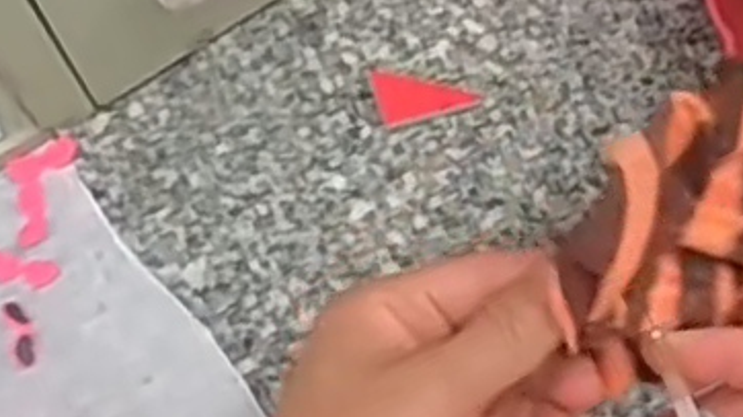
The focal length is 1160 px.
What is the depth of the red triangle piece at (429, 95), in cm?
42.5
